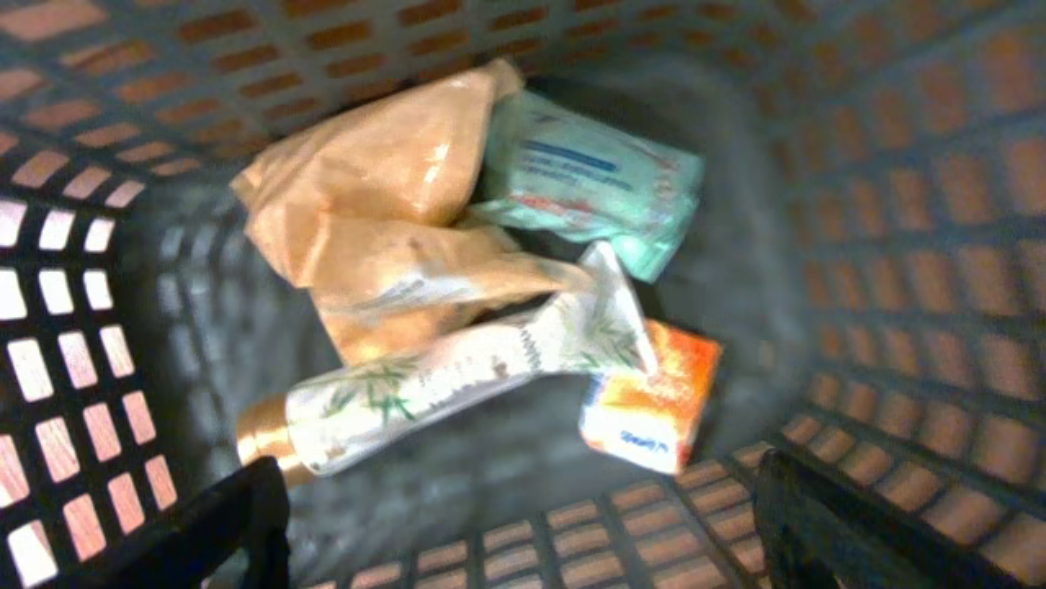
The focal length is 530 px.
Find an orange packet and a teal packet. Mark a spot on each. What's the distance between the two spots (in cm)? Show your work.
Orange packet: pixel (641, 411), depth ≈ 28.6 cm
Teal packet: pixel (582, 180), depth ≈ 27.6 cm
Difference in the image plane ≈ 12.6 cm
Depth difference = 28.6 − 27.6 = 1.0 cm
Straight-line distance = √(difference in the image plane² + depth difference²) = √(12.6² + 1.0²) = 12.6 cm
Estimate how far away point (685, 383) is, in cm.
28.5
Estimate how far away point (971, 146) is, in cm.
19.2
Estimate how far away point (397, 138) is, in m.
0.26
